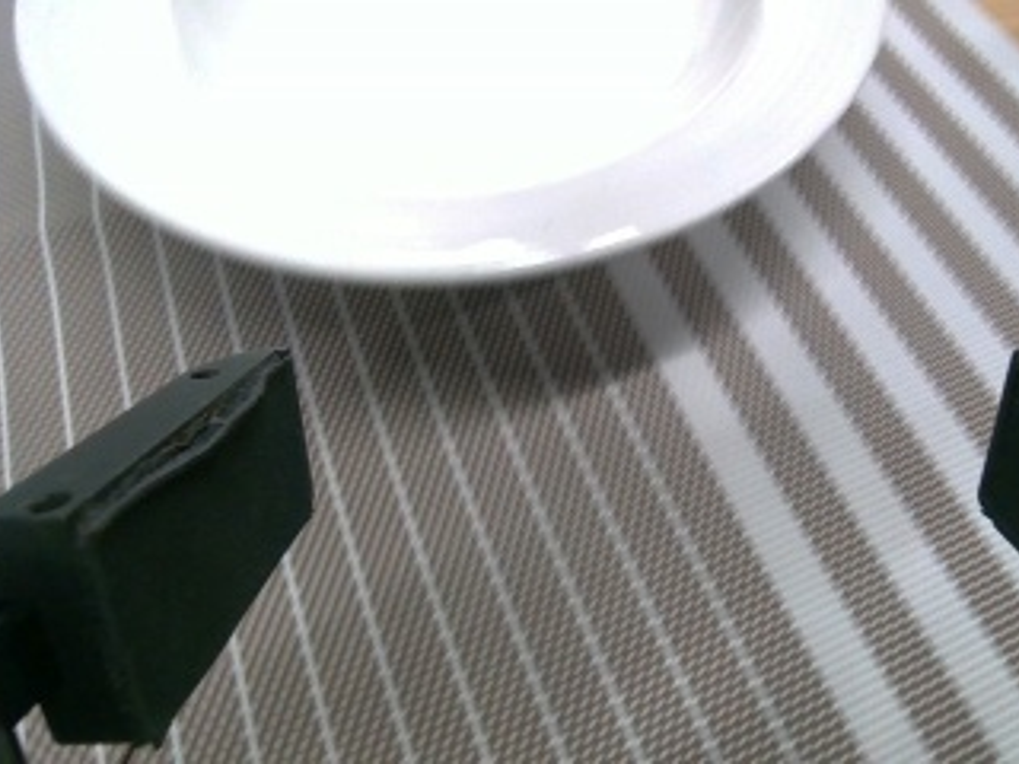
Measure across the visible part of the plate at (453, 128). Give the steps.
True span ≈ 15.6 cm
Edges: (58, 141), (813, 141)
Span in pixels = 813 - 58 = 755 px
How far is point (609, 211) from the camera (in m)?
0.14
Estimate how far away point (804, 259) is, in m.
0.17
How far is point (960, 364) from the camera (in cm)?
16.1
